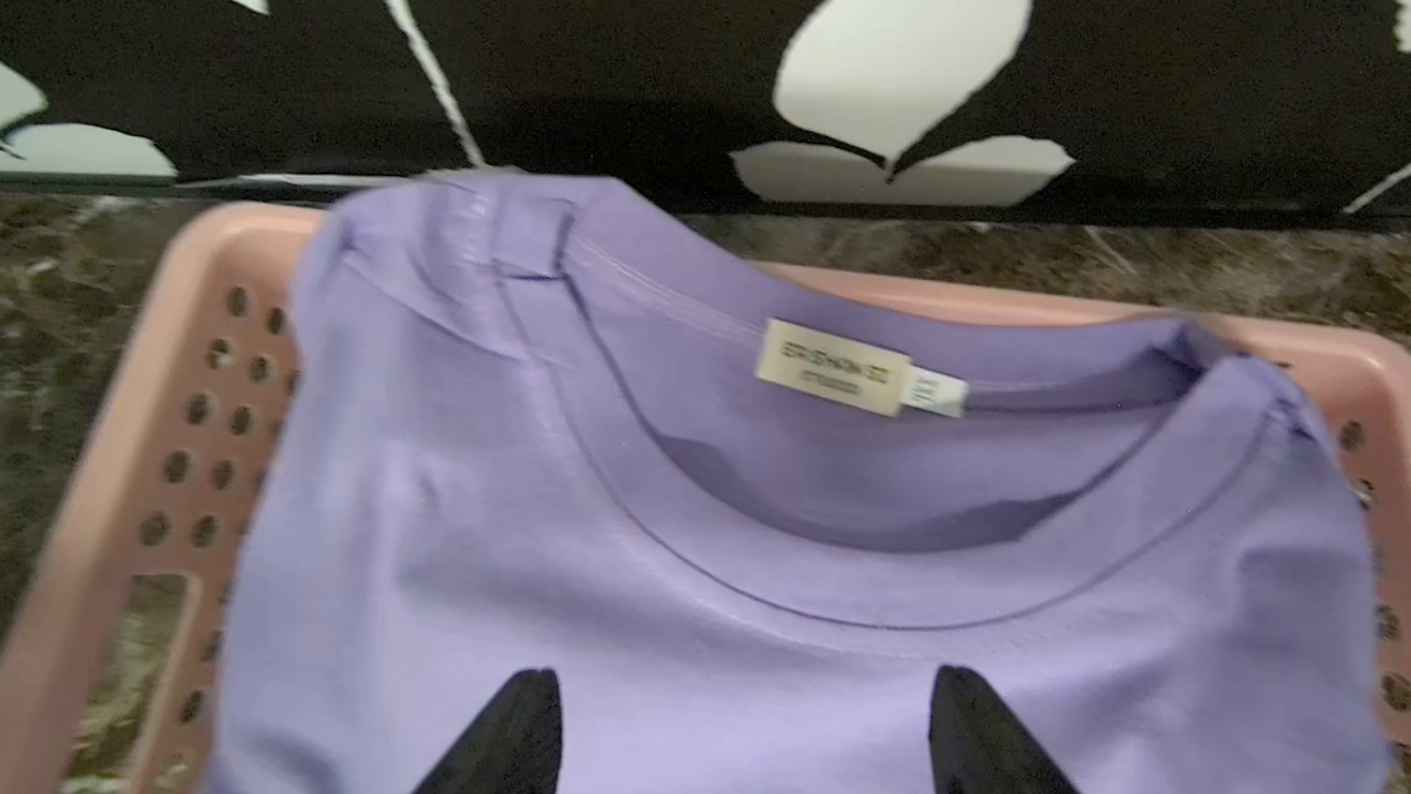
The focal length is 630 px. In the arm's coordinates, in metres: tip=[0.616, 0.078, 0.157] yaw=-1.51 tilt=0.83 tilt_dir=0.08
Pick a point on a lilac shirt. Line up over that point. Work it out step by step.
Lilac shirt: at (548, 491)
Spot straight below the gripper: (745, 653)
Offset right in the image ~ -0.050 m
Offset up in the image ~ 0.036 m
Image right, in the arm's axes = (cos(yaw), sin(yaw)) = (cos(-1.51), sin(-1.51)) = (0.061, -0.998)
Image up, in the arm's axes = (-sin(yaw), cos(yaw)) = (0.998, 0.061)
Move = offset right * image right + offset up * image up = -0.050 * (0.061, -0.998) + 0.036 * (0.998, 0.061) = (0.033, 0.052) m
Target = tip + move = (0.616, 0.078) + (0.033, 0.052) = (0.649, 0.130) m
Length of the move = sqrt(0.033**2 + 0.052**2) = 0.062 m
Lined up already (within 0.02 m)? 0.062 >= 0.02, so no
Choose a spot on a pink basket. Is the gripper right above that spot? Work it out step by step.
Pink basket: at (161, 494)
Spot straight below the gripper: (745, 653)
Offset right in the image ~ -0.149 m
Offset up in the image ~ 0.034 m
Image right, in the arm's axes = (cos(yaw), sin(yaw)) = (cos(-1.51), sin(-1.51)) = (0.061, -0.998)
Image up, in the arm's axes = (-sin(yaw), cos(yaw)) = (0.998, 0.061)
Move = offset right * image right + offset up * image up = -0.149 * (0.061, -0.998) + 0.034 * (0.998, 0.061) = (0.025, 0.151) m
Target = tip + move = (0.616, 0.078) + (0.025, 0.151) = (0.641, 0.229) m
Length of the move = sqrt(0.025**2 + 0.151**2) = 0.153 m
Lined up (within 0.02 m)? 0.153 >= 0.02, so no
